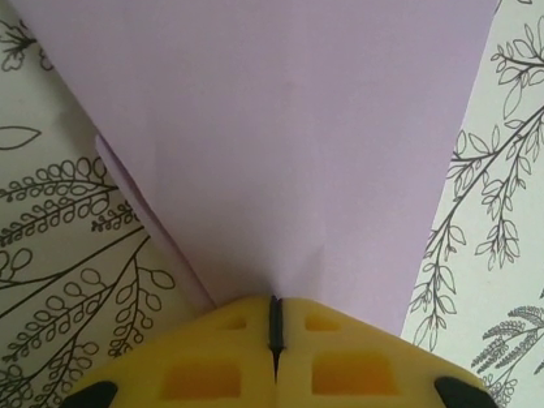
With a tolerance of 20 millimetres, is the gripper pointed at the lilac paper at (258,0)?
no
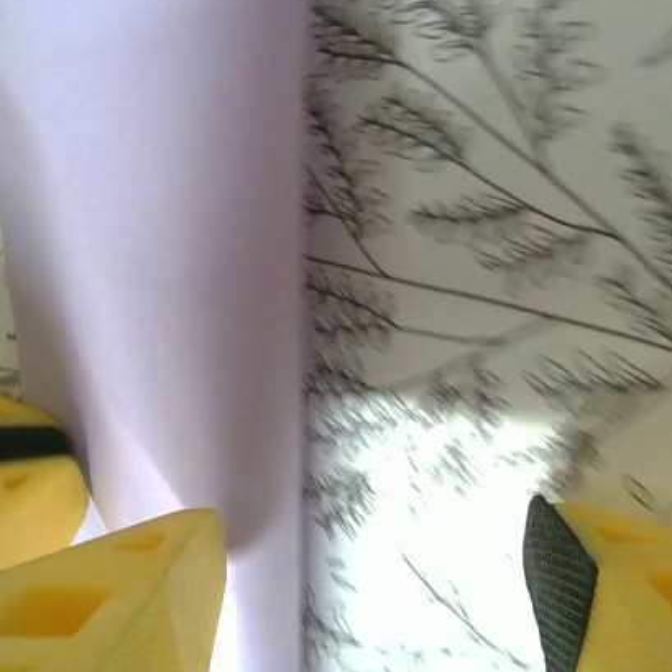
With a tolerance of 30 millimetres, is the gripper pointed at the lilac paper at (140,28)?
no
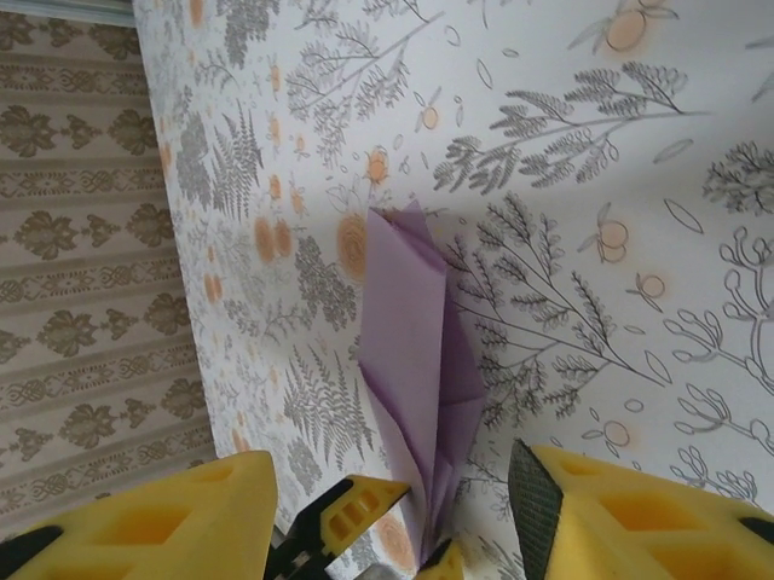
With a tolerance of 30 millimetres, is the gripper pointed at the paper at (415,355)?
no
